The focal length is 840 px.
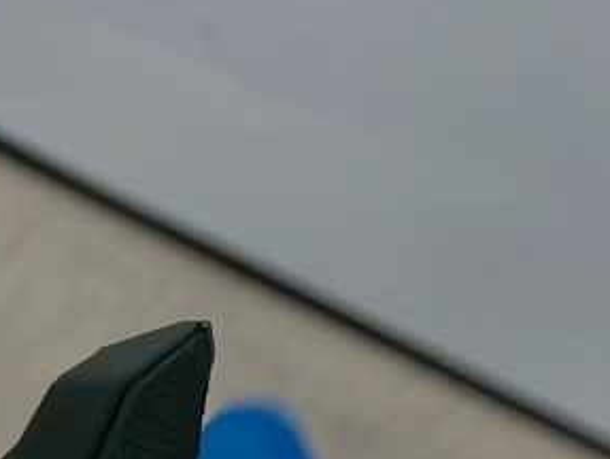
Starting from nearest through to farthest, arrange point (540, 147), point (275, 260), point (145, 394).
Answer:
point (145, 394)
point (540, 147)
point (275, 260)

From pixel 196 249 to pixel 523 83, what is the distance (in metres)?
0.090

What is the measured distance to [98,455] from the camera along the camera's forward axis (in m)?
0.070

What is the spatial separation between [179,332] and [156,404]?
0.015 metres

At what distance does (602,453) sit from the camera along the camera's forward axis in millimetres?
176

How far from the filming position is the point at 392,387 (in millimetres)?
181

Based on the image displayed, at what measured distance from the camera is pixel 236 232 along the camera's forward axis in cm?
19.9

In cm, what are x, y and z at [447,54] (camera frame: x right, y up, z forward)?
(2.7, 3.3, 15.9)

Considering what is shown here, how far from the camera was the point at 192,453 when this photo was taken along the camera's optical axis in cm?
9.6

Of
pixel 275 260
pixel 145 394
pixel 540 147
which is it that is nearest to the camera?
pixel 145 394

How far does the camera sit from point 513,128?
0.159 meters

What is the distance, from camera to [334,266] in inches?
7.48

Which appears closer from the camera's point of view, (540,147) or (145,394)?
(145,394)

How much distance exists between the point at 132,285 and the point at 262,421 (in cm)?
5.1

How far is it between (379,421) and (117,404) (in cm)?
10.5

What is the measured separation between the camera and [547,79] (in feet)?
0.499

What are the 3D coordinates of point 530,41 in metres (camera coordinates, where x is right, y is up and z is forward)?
(0.041, 0.034, 0.151)

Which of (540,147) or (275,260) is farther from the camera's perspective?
(275,260)

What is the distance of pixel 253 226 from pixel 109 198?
41 mm

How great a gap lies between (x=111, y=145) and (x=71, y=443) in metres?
0.143

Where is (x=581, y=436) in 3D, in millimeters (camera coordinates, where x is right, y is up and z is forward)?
(60, -45, 177)

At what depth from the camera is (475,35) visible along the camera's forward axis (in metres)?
0.155

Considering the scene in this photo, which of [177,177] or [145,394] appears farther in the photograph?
[177,177]
